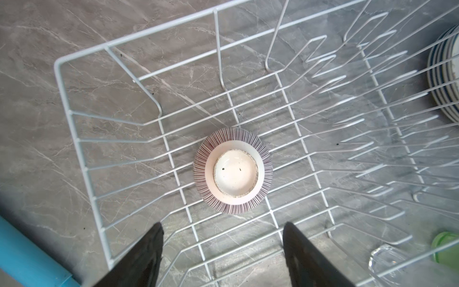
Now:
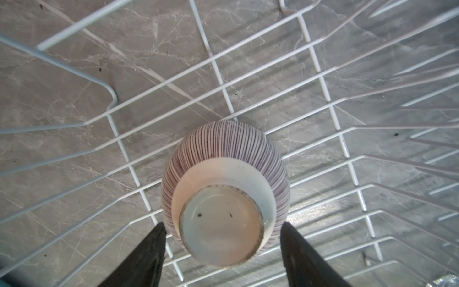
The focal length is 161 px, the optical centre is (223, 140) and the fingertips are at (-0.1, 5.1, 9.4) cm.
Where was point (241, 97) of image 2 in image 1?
[242, 116]
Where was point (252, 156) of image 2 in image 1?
[251, 141]
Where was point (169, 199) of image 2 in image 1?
[202, 163]
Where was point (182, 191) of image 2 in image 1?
[214, 153]
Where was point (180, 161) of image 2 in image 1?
[210, 143]
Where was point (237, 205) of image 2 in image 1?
[243, 163]
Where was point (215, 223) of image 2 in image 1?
[231, 174]
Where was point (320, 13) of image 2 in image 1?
[288, 73]
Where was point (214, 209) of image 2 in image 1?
[231, 166]
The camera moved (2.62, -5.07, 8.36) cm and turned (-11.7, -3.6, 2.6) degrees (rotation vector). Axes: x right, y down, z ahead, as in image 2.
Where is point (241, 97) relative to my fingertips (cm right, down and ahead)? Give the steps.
Match in image 1: (242, 116)
Lens distortion: small
Without the rotation = (242, 116) rotated by (11.7, 3.6, -2.6) degrees = (252, 79)
Shift in y = 79 − 97 = -18 px
Pixels from centre = 79 − 140 = -61 px
Depth = (focal length × move down − pixels from centre × move ahead) / shift = (161 × (-5.07) − (-61) × 8.36) / (-18) = (-816.27 − (-509.96)) / (-18) = -306.31 / (-18) = 17.0 cm
Right of the camera ≈ 1.9 cm
Down from the camera ≈ -4.3 cm
Offset = (right, down, depth) − fingertips = (1.9, -4.3, 17.0) − (-0.1, 5.1, 9.4) = (2.0, -9.4, 7.6) cm
If I closed now, would that point be between the fingertips? no
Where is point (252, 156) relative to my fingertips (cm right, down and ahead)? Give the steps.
Match in image 1: (251, 141)
Lens distortion: small
Without the rotation = (251, 141) rotated by (11.7, 3.6, -2.6) degrees = (262, 106)
Shift in y = 106 − 156 = -50 px
Pixels from centre = 106 − 140 = -34 px
Depth = (focal length × move down − pixels from centre × move ahead) / shift = (161 × (-5.07) − (-34) × 8.36) / (-50) = (-816.27 − (-284.24)) / (-50) = -532.03 / (-50) = 10.6 cm
Right of the camera = (x − centre x) × depth / focal length = (252 − 223) × 10.6 / 161 = 1.9 cm
Down from the camera = (y − centre y) × depth / focal length = (156 − 140) × 10.6 / 161 = 1.1 cm
Offset = (right, down, depth) − fingertips = (1.9, 1.1, 10.6) − (-0.1, 5.1, 9.4) = (2.0, -4.0, 1.2) cm
If I closed now, would that point be between the fingertips? no
